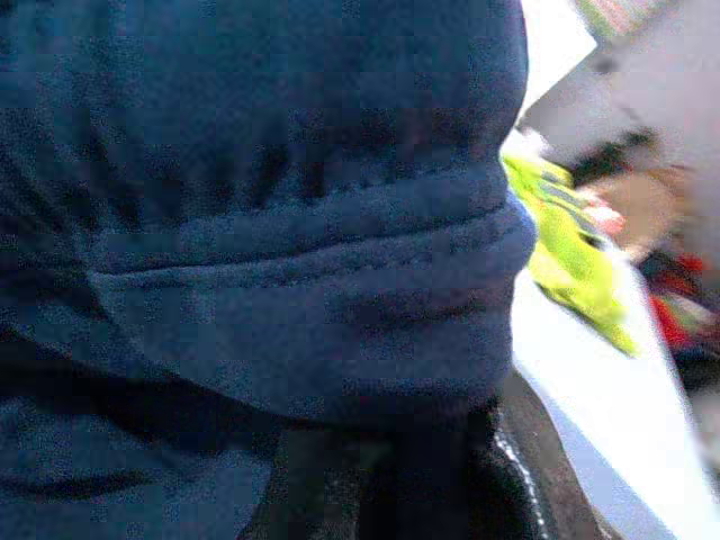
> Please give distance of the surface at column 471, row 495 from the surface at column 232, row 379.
37 mm
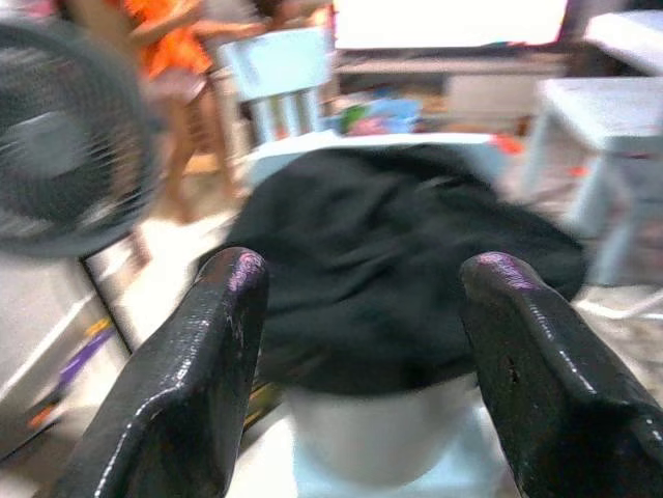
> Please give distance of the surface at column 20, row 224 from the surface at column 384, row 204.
408 mm
